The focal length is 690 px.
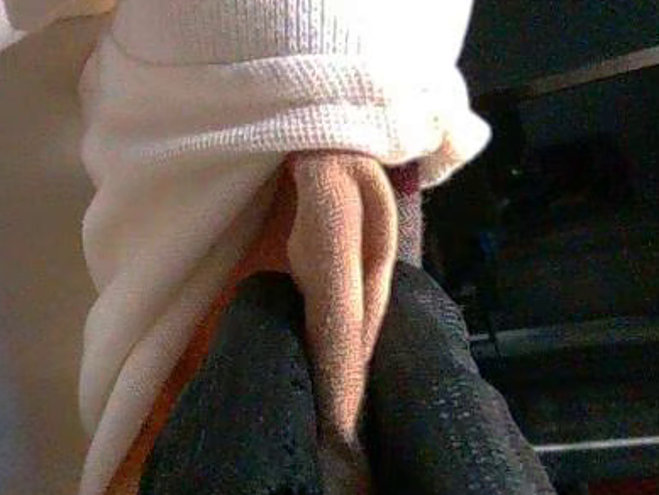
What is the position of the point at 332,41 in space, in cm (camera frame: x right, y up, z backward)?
(0.0, 2.4, -8.0)

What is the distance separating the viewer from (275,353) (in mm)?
67

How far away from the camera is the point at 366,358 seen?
72 mm

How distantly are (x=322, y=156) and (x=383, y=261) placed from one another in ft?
0.04

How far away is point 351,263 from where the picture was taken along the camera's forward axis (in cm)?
7.2

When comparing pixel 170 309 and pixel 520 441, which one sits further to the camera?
pixel 170 309

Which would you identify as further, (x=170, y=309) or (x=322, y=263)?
(x=170, y=309)

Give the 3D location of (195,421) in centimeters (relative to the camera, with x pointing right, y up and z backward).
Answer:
(-1.3, -1.6, -6.2)

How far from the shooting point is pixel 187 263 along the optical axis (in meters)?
0.10

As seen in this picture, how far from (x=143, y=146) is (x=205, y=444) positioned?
0.176 feet

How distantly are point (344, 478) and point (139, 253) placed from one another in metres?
0.05

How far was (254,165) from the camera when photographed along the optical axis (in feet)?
0.27

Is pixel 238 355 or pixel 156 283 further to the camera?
pixel 156 283

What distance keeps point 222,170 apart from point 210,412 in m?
0.04

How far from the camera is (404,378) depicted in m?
0.07

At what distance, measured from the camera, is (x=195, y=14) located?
0.09 m

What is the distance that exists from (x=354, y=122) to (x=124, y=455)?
66 mm

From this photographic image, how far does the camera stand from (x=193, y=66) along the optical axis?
8.9 centimetres

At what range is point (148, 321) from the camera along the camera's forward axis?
103 mm

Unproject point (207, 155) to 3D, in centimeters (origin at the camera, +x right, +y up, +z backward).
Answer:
(-1.6, 1.2, -8.8)

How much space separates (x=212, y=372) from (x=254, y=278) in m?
0.01
